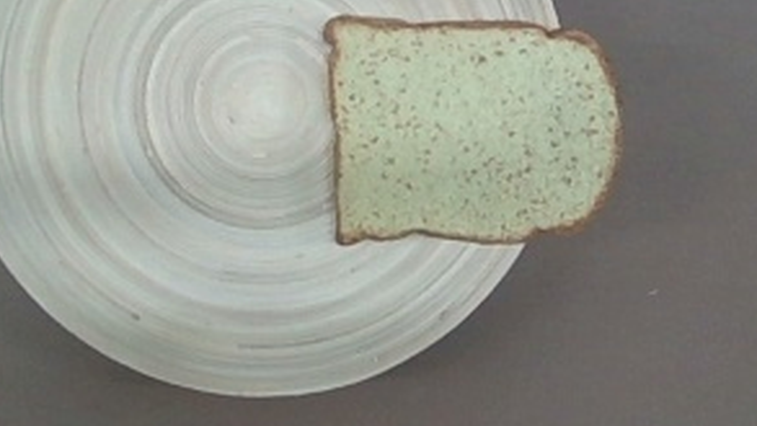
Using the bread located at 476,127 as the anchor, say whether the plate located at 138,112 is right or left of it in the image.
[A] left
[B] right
[A] left
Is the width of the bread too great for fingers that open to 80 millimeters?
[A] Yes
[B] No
[A] Yes
